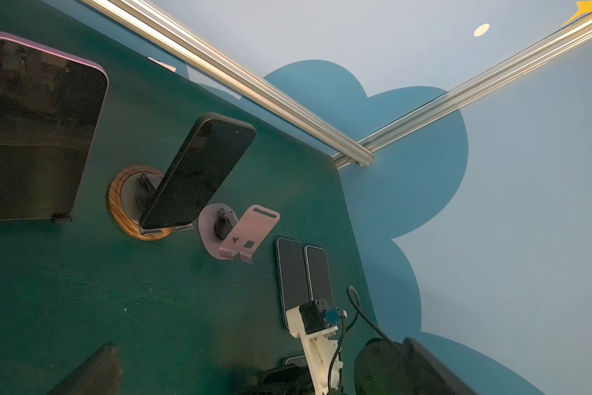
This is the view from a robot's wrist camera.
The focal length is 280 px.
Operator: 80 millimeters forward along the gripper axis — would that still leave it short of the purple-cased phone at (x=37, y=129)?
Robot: yes
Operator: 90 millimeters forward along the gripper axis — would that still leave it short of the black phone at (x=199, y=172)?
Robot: yes
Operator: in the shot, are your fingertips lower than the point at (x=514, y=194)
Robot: yes
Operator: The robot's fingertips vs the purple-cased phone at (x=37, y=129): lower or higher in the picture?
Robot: lower
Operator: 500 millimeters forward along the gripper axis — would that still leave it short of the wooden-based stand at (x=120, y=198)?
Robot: no
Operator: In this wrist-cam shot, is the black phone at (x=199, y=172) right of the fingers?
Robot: no
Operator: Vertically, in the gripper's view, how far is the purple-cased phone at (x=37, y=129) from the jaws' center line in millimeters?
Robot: up: 37 millimeters
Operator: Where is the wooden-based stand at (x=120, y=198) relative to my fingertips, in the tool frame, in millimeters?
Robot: left: 158 millimeters, down: 60 millimeters, forward: 225 millimeters
